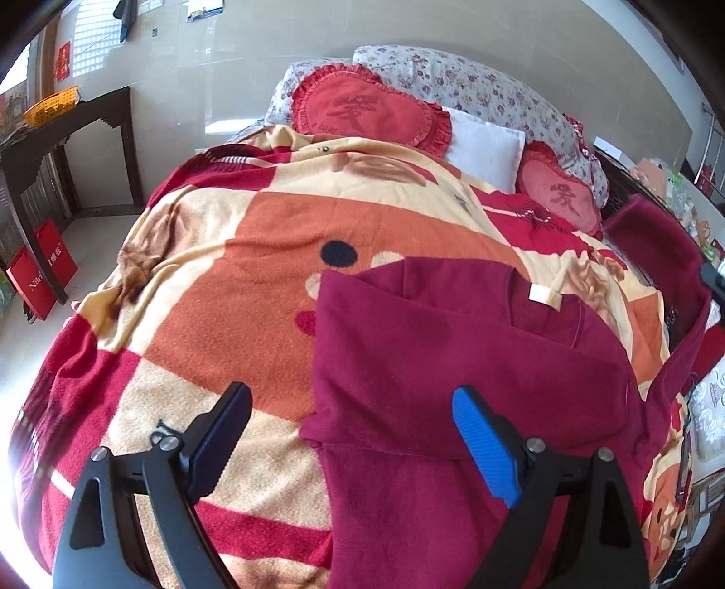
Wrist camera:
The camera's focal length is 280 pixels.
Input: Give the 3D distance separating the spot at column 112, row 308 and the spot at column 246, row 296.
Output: Looks like 138 millimeters.
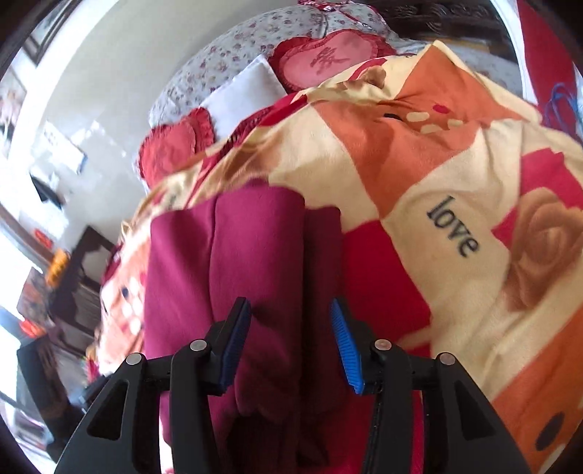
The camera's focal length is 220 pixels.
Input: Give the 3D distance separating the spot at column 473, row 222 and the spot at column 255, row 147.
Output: Looks like 270 millimeters.
